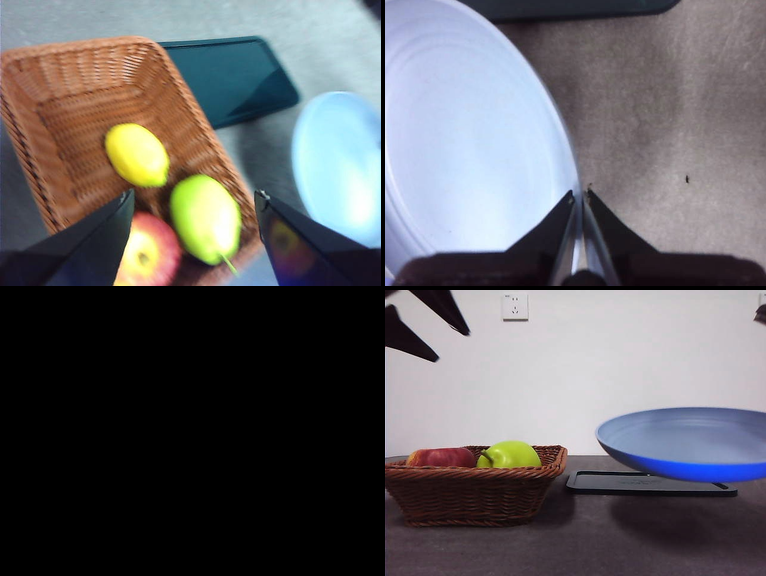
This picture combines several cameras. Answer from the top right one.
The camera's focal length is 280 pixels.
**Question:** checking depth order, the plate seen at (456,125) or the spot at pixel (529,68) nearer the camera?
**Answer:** the spot at pixel (529,68)

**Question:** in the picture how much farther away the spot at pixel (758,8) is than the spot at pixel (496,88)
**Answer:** approx. 32 mm

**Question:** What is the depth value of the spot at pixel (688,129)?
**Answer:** approx. 210 mm

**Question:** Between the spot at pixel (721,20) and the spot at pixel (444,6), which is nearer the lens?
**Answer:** the spot at pixel (444,6)

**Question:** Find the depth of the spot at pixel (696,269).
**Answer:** approx. 54 mm

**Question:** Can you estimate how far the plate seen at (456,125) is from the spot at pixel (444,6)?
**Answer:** approx. 69 mm

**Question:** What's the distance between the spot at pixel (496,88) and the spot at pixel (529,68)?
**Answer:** approx. 32 mm

